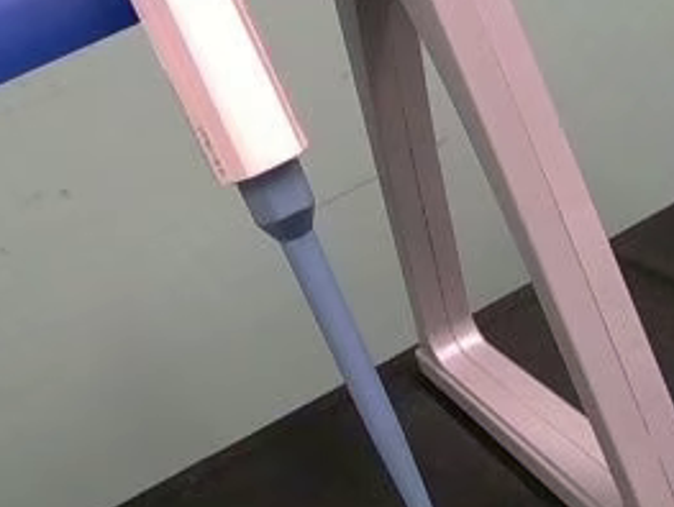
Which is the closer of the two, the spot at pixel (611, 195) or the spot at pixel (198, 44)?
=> The spot at pixel (198, 44)
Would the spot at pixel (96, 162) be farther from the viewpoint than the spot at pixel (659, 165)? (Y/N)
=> N
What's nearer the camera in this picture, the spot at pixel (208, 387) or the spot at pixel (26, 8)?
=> The spot at pixel (26, 8)
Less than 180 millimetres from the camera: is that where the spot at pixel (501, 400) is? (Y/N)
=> N
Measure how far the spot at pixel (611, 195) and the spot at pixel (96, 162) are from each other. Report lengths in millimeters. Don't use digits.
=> Four hundred eighteen millimetres
